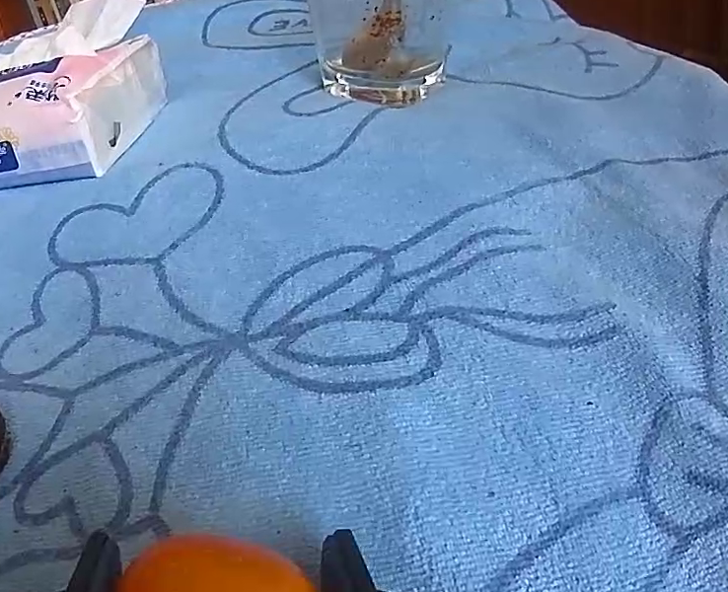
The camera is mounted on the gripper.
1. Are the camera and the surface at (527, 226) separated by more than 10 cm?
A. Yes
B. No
A
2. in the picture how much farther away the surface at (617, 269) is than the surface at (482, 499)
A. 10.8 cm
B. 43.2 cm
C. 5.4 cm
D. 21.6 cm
C
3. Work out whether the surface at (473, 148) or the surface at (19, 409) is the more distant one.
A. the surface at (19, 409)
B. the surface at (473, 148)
B
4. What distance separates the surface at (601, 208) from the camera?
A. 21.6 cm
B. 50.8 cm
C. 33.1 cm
A
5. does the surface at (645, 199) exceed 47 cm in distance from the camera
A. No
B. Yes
A
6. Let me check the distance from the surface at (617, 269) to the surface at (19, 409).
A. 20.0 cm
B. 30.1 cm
A
